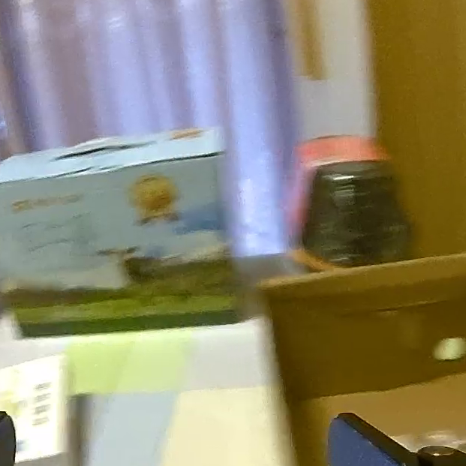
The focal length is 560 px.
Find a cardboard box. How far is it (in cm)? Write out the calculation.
Position in the image: (108, 236)
Opposite edges: (95, 140), (115, 330)
Apparent size = √((115 - 95)² + (330 - 140)²) = 191 px
Real size ≈ 22.1 cm
Depth = focal length × real size / apparent size = 560 × 22.1 / 191 = 64.8 cm
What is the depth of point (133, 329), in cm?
65.1
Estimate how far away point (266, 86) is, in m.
1.396
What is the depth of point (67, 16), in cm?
138.8
